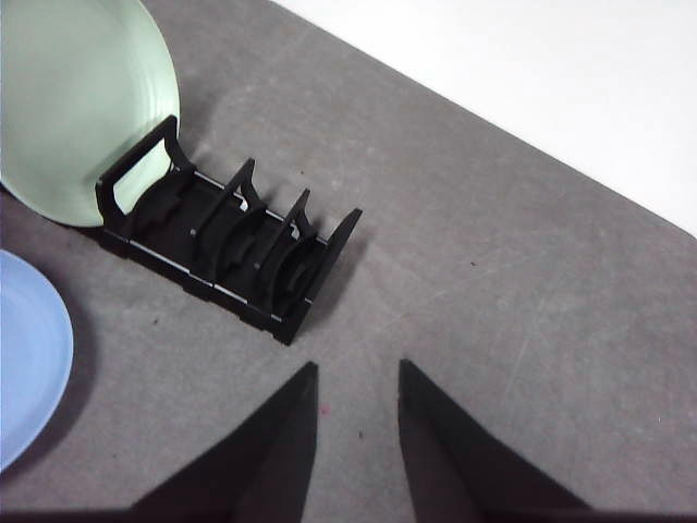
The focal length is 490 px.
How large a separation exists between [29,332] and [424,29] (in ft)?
1.997

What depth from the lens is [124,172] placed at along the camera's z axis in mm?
401

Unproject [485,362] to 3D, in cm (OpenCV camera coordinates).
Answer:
(13.1, 10.5, 50.2)

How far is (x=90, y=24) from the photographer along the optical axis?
39.4 cm

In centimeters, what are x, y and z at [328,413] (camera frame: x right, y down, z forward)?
(-2.4, 13.0, 41.7)

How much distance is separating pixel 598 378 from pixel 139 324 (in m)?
0.470

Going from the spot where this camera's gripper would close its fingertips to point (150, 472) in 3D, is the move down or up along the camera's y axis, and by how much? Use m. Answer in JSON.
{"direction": "down", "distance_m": 0.120}

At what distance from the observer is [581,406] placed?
513 mm

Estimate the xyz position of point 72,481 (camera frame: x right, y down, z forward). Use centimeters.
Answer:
(-19.1, 14.8, 32.9)

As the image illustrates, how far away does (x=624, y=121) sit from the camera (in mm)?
697

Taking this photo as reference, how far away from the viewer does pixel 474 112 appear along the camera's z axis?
0.759 meters

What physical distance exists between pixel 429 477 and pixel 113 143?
444 millimetres

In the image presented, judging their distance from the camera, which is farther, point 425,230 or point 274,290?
point 425,230

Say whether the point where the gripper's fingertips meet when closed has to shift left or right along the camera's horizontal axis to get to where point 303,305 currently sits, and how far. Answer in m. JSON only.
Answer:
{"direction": "left", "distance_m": 0.044}

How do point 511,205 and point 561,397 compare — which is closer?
point 561,397

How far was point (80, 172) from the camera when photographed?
0.410m

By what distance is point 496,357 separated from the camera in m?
0.510

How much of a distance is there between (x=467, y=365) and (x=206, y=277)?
10.48 inches

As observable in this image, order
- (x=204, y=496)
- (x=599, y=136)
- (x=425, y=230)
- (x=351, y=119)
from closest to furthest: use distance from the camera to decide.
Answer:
(x=204, y=496) < (x=425, y=230) < (x=351, y=119) < (x=599, y=136)

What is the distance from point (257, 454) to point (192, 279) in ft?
1.204

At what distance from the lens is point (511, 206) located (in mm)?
660

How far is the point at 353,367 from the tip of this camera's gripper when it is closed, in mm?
332

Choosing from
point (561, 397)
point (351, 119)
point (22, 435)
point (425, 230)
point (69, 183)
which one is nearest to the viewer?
point (22, 435)

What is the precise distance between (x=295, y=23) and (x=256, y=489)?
75.8 centimetres

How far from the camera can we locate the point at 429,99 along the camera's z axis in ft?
2.408

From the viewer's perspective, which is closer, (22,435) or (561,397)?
(22,435)

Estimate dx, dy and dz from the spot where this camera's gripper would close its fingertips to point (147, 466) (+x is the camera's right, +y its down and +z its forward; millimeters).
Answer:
(-149, 117, 226)
